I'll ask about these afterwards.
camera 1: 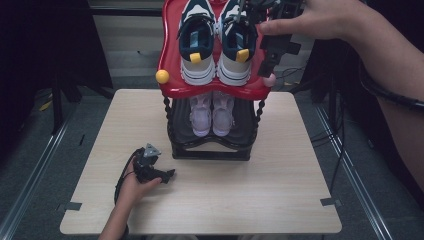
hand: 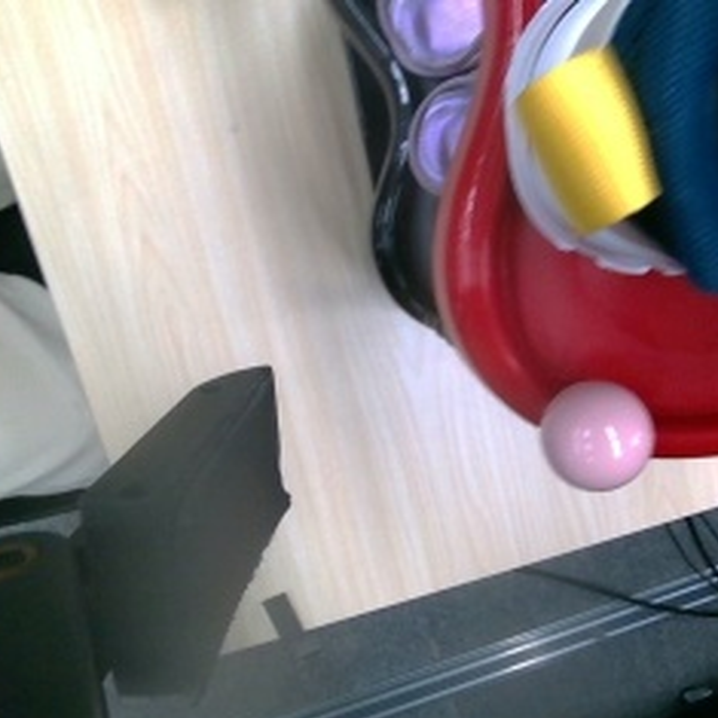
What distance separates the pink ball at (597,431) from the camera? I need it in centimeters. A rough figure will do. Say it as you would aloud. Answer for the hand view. Eighteen centimetres.
